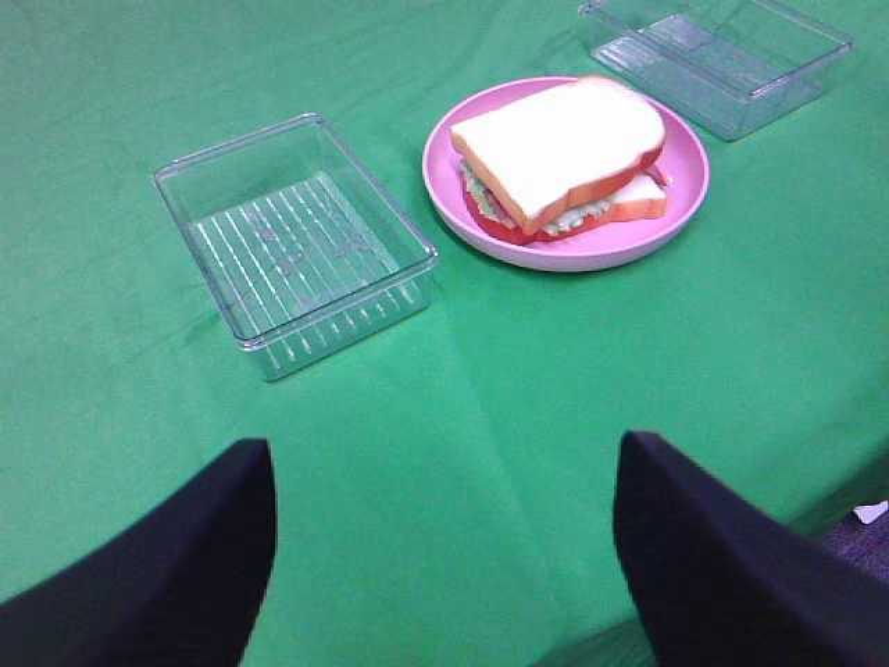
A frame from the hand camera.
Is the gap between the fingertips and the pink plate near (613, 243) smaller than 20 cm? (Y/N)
N.
